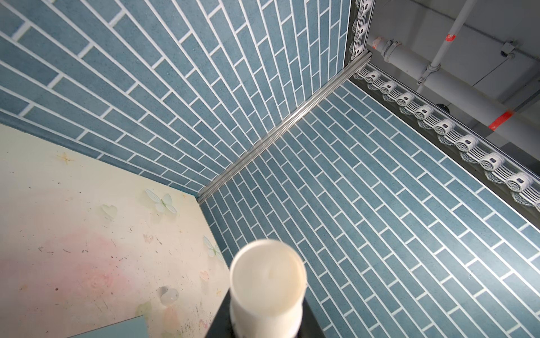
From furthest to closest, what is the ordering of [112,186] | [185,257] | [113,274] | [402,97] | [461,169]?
[402,97] > [461,169] > [185,257] > [112,186] > [113,274]

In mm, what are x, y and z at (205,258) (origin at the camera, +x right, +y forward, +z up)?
(-186, 619, -223)

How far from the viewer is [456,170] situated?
602 millimetres

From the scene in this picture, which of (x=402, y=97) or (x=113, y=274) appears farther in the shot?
(x=402, y=97)

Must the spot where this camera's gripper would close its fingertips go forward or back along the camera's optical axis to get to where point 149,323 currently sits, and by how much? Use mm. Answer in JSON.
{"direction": "forward", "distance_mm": 252}

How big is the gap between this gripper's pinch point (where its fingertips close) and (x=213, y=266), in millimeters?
592

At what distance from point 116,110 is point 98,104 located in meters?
0.032

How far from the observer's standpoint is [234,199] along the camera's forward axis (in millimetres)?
828

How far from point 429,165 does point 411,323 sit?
458 mm

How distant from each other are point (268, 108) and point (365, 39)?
1.500 ft

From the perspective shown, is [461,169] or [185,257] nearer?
[185,257]

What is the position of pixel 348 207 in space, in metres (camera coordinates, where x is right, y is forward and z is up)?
(0.306, 0.675, -0.076)

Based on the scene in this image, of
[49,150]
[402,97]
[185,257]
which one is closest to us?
[49,150]

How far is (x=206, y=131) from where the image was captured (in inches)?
25.02

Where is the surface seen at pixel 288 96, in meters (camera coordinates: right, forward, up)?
(0.101, 0.734, 0.318)

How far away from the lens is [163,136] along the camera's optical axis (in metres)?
0.561

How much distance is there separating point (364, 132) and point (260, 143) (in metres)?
0.414

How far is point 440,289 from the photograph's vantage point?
21.42 inches

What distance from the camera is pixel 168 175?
0.684 meters

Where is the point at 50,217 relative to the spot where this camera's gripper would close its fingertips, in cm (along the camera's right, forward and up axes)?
(-35.6, 22.3, 0.2)

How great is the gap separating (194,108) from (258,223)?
1.486ft

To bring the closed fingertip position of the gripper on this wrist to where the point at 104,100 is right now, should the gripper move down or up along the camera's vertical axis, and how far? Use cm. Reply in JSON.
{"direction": "up", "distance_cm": 22.5}

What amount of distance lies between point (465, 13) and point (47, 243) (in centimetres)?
244.5

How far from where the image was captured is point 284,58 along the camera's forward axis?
1.948 ft

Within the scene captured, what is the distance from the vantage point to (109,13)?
332 mm

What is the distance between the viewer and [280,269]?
6.2 cm

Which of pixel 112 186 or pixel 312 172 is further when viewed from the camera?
pixel 312 172
